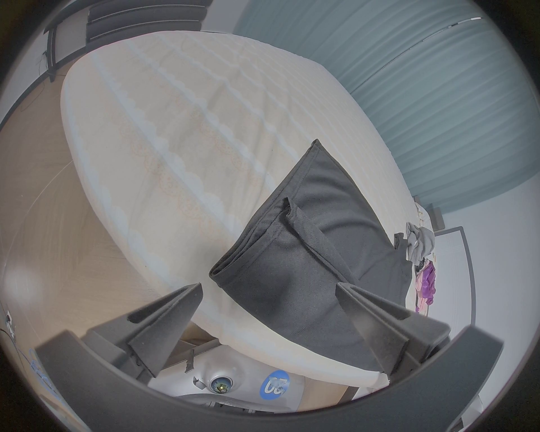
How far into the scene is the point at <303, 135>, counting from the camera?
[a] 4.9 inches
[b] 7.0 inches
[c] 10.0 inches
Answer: [c]
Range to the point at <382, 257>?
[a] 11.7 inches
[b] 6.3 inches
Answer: [a]
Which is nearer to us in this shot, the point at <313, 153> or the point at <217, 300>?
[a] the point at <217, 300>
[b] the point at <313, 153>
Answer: [a]
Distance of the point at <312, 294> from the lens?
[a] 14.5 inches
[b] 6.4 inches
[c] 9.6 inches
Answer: [b]
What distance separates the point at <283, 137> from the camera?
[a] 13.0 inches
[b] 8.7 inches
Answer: [b]
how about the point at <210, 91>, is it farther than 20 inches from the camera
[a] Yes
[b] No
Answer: [b]
